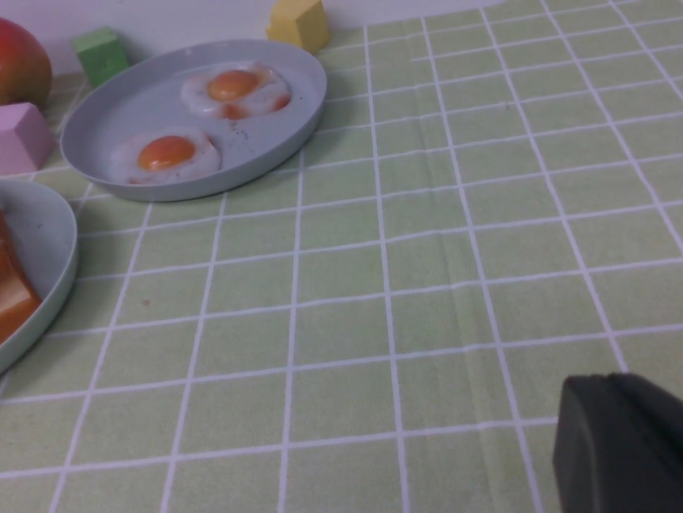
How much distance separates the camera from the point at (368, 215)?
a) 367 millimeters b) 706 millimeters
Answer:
a
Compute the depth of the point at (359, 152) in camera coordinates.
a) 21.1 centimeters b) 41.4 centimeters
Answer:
b
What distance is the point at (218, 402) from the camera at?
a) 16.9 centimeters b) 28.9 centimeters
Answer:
b
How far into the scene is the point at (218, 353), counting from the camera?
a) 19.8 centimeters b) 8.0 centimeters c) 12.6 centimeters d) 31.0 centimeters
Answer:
d
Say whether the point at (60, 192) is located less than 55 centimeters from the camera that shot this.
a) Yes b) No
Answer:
a
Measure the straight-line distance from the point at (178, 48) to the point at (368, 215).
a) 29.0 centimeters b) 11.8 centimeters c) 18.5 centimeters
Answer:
a
